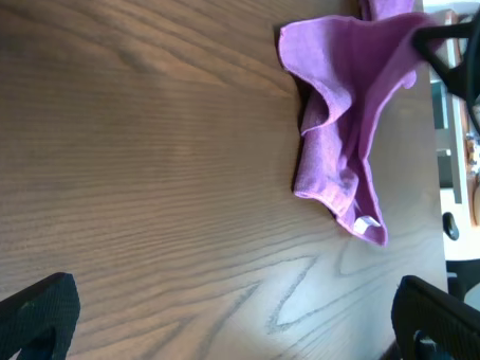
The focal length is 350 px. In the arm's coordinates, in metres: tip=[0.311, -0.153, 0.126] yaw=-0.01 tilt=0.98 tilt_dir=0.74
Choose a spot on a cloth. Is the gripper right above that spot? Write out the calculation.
Cloth: pixel (347, 117)
Where the gripper would land: (44, 254)
Gap right in the picture ≈ 0.329 m
Gap up in the picture ≈ 0.148 m
Picture right, in the arm's axes = (cos(yaw), sin(yaw)) = (cos(-0.01), sin(-0.01)) = (1.000, -0.010)
Picture up, in the arm's axes = (-sin(yaw), cos(yaw)) = (0.010, 1.000)
Move = gap right × picture right + gap up × picture up = 0.329 × (1.000, -0.010) + 0.148 × (0.010, 1.000) = (0.330, 0.145) m
Goal = tip + move = (0.311, -0.153) + (0.330, 0.145) = (0.641, -0.008) m
Distance to move = √(0.330² + 0.145²) = 0.360 m
Lined up (within 0.02 m)? 0.360 ≥ 0.02, so no
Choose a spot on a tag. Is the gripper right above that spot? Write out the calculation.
Tag: pixel (368, 225)
Where the gripper would land: (44, 254)
Gap right in the picture ≈ 0.400 m
Gap up in the picture ≈ 0.016 m
Picture right, in the arm's axes = (cos(yaw), sin(yaw)) = (cos(-0.01), sin(-0.01)) = (1.000, -0.010)
Picture up, in the arm's axes = (-sin(yaw), cos(yaw)) = (0.010, 1.000)
Move = gap right × picture right + gap up × picture up = 0.400 × (1.000, -0.010) + 0.016 × (0.010, 1.000) = (0.400, 0.012) m
Goal = tip + move = (0.311, -0.153) + (0.400, 0.012) = (0.711, -0.141) m
Distance to move = √(0.400² + 0.012²) = 0.400 m
Lined up (within 0.02 m)? 0.400 ≥ 0.02, so no
